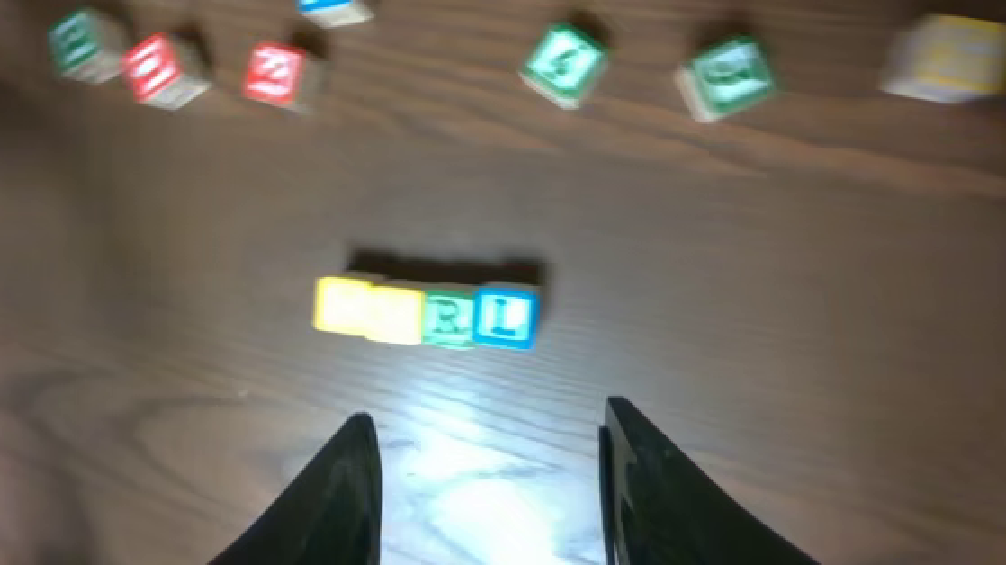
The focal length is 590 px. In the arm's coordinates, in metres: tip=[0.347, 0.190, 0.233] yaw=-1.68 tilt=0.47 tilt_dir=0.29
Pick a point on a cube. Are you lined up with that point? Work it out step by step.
Cube: at (952, 54)
Where the gripper would land: (557, 299)
Offset right in the picture ≈ 0.178 m
Offset up in the picture ≈ 0.118 m
Picture right, in the arm's axes = (cos(yaw), sin(yaw)) = (cos(-1.68), sin(-1.68)) = (-0.109, -0.994)
Picture up, in the arm's axes = (-sin(yaw), cos(yaw)) = (0.994, -0.109)
Move = offset right * picture right + offset up * picture up = 0.178 * (-0.109, -0.994) + 0.118 * (0.994, -0.109) = (0.098, -0.190) m
New position = tip + move = (0.347, 0.190) + (0.098, -0.190) = (0.445, 0.000) m
Distance to move = sqrt(0.098^2 + (-0.190)^2) = 0.214 m
Lined up (within 0.02 m)? 0.214 >= 0.02, so no
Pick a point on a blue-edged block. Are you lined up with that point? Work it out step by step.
Blue-edged block: at (504, 303)
Where the gripper would land: (557, 299)
Offset right in the picture ≈ -0.026 m
Offset up in the picture ≈ 0.000 m
Picture right, in the arm's axes = (cos(yaw), sin(yaw)) = (cos(-1.68), sin(-1.68)) = (-0.109, -0.994)
Picture up, in the arm's axes = (-sin(yaw), cos(yaw)) = (0.994, -0.109)
Move = offset right * picture right + offset up * picture up = -0.026 * (-0.109, -0.994) + 0.000 * (0.994, -0.109) = (0.003, 0.026) m
New position = tip + move = (0.347, 0.190) + (0.003, 0.026) = (0.350, 0.216) m
Distance to move = sqrt(0.003^2 + 0.026^2) = 0.026 m
Lined up (within 0.02 m)? 0.026 >= 0.02, so no
